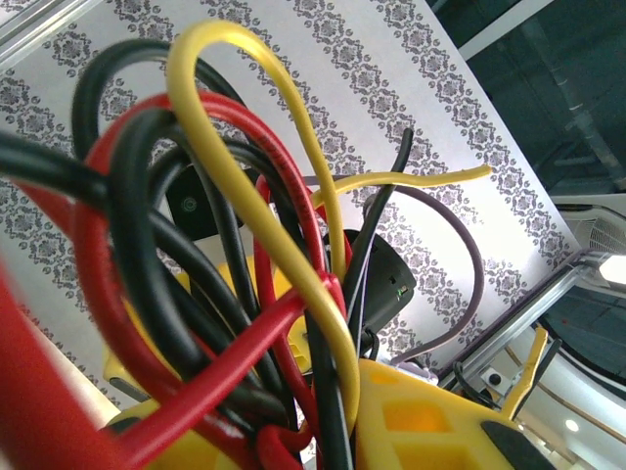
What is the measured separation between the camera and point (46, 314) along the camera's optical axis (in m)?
0.703

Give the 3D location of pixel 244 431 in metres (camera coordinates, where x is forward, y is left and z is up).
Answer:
(0.061, 0.010, -0.031)

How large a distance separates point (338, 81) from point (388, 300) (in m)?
0.589

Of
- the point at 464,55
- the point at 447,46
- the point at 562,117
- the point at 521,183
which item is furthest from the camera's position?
the point at 562,117

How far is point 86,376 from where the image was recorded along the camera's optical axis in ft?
2.353

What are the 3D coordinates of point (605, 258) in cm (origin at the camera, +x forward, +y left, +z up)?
(80.2, -63.1, -4.4)

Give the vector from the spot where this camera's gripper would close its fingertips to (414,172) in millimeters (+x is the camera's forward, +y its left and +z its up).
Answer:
(693, -220, 168)

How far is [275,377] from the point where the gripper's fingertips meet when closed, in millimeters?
16

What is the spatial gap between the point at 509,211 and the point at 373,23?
48.0 cm

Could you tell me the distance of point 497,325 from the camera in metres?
0.840

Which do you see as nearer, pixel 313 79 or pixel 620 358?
pixel 313 79

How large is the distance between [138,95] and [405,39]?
520 mm

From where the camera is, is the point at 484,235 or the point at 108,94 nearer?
the point at 108,94

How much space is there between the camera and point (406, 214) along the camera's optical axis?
31.33 inches

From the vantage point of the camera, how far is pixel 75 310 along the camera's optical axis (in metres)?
0.712

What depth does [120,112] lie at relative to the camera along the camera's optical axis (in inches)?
27.33

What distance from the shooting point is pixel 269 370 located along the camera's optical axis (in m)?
0.082

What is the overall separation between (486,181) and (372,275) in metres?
0.660

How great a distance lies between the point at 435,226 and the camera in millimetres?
809

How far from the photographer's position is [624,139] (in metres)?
2.153

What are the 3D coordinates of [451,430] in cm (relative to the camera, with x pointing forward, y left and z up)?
(6.3, -2.4, -3.2)

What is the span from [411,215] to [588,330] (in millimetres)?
2635

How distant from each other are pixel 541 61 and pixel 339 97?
1895mm

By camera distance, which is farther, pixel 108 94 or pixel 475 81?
pixel 475 81

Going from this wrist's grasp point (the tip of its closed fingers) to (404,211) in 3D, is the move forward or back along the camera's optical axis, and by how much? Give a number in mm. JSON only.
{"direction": "forward", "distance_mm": 700}

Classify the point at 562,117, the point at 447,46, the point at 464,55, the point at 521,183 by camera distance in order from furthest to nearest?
the point at 562,117, the point at 464,55, the point at 521,183, the point at 447,46

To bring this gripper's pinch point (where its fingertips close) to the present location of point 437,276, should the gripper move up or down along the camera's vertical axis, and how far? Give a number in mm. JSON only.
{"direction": "down", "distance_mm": 48}
